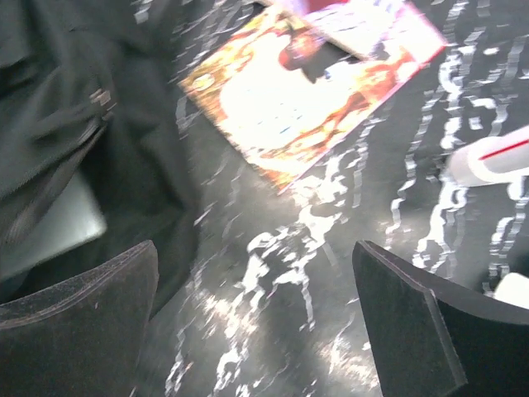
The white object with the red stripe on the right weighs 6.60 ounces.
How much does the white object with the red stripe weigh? It weighs 6.60 ounces.
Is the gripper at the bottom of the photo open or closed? The gripper is open.
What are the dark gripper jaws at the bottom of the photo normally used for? They are normally used for grasping and holding objects.
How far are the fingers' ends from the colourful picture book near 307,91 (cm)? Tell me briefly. 20.3 cm in a straight line.
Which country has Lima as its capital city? Lima is the capital city of Peru.
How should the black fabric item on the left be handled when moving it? Lift it gently and keep it supported, so that anything resting in or on it doesn't slide out.
